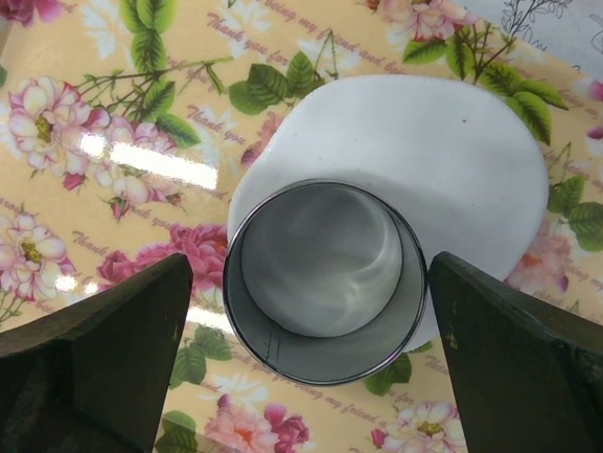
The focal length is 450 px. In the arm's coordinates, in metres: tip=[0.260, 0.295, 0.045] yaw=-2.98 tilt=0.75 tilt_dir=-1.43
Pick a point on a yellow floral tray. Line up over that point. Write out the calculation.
Yellow floral tray: at (133, 61)
Spot straight below the gripper: (308, 243)
Gap right in the image ≈ -0.068 m
Gap up in the image ≈ 0.071 m
Image right, in the arm's axes = (cos(yaw), sin(yaw)) = (cos(-2.98), sin(-2.98)) = (-0.987, -0.161)
Image up, in the arm's axes = (-sin(yaw), cos(yaw)) = (0.161, -0.987)
Move = gap right * image right + gap up * image up = -0.068 * (-0.987, -0.161) + 0.071 * (0.161, -0.987) = (0.079, -0.059) m
Target = tip + move = (0.260, 0.295) + (0.079, -0.059) = (0.339, 0.236) m
Distance to move = sqrt(0.079^2 + (-0.059)^2) = 0.099 m
Already lined up (within 0.02 m)? 0.099 >= 0.02, so no
